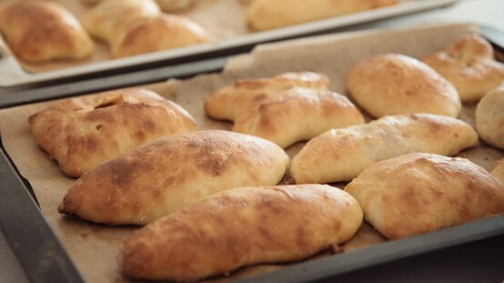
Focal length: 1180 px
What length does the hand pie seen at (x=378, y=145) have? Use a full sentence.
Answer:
Tip to tip, the hand pie seen at (x=378, y=145) measures about 11.5cm.
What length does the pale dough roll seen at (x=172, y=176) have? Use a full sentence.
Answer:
Tip to tip, the pale dough roll seen at (x=172, y=176) measures about 13.5cm.
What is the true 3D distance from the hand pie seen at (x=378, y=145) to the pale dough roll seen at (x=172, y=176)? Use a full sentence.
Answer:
The real-world distance between the hand pie seen at (x=378, y=145) and the pale dough roll seen at (x=172, y=176) is approximately 13.5cm.
